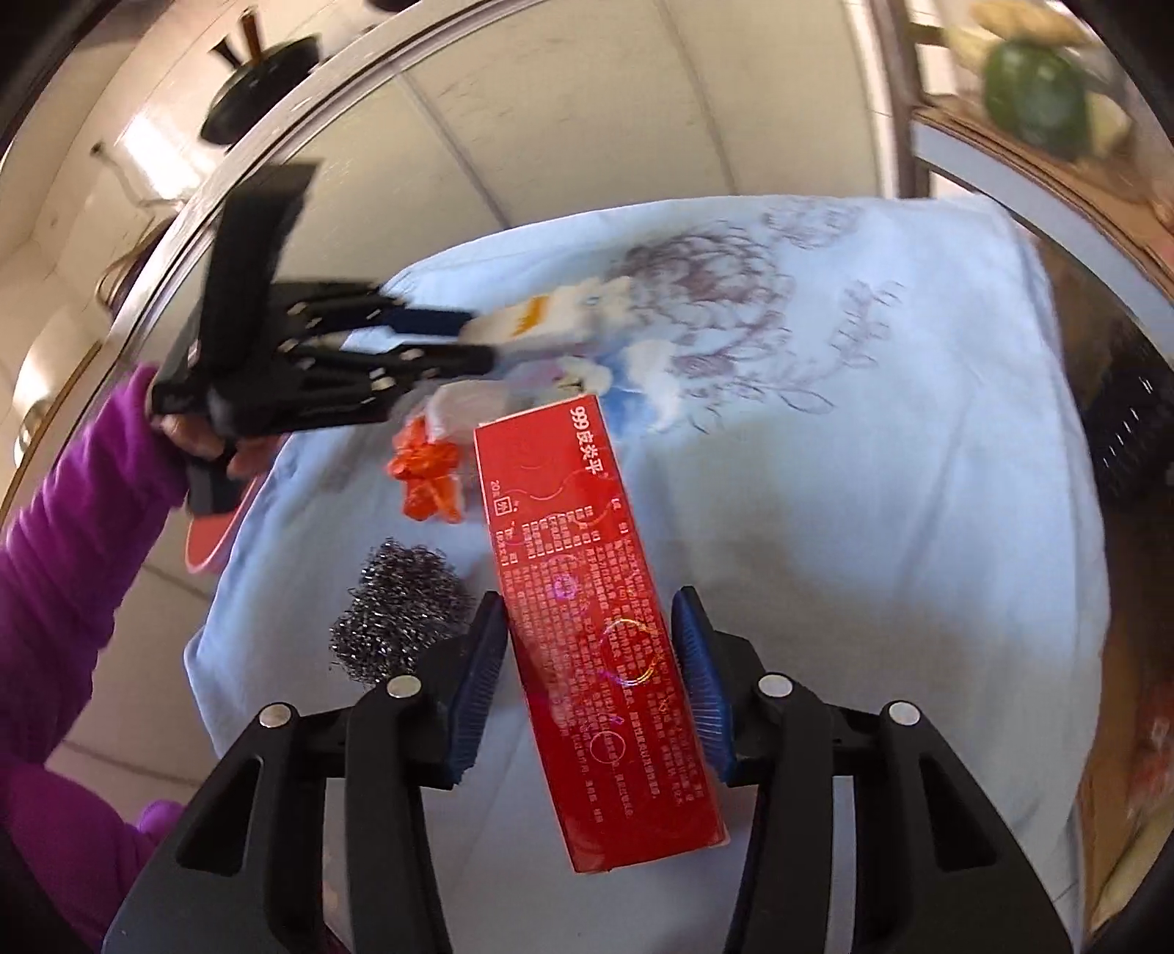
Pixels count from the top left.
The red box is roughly 39 millimetres across.
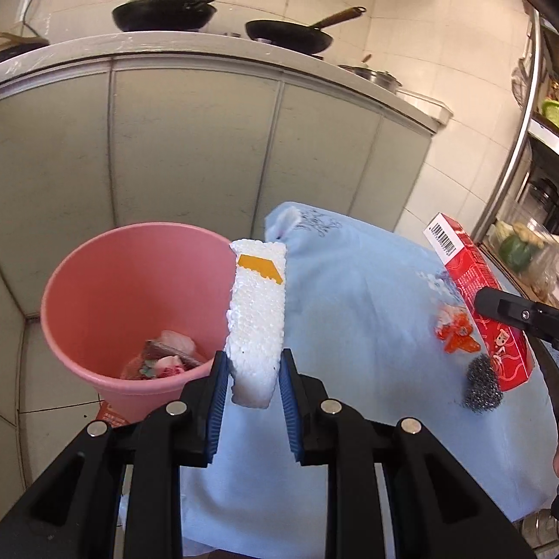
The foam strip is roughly 27 millimetres across.
